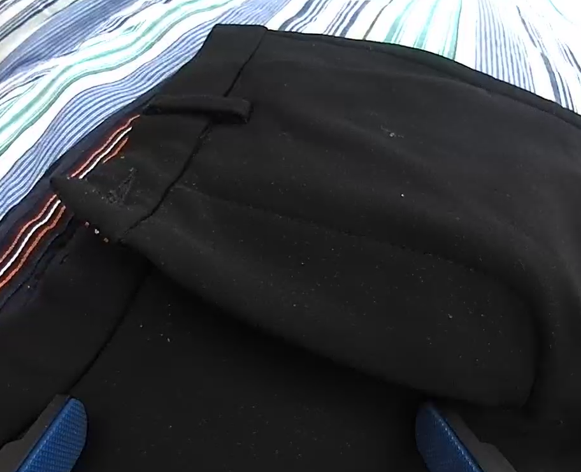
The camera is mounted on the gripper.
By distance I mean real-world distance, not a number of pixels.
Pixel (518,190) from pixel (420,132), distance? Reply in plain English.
Pixel (518,190) and pixel (420,132) are 46 mm apart.
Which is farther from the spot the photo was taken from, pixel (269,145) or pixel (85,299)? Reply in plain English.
Of the pair pixel (269,145) and pixel (85,299), the one farther out is pixel (269,145).
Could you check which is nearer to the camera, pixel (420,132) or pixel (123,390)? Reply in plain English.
Depth-wise, of pixel (420,132) and pixel (123,390), the nearer is pixel (123,390).
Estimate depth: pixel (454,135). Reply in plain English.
The z-distance from the camera to pixel (454,135) is 152 mm.
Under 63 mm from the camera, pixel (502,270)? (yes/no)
no
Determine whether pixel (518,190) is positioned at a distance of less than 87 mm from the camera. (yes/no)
no
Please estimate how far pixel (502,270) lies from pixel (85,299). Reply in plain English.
The distance of pixel (502,270) from pixel (85,299) is about 130 mm.
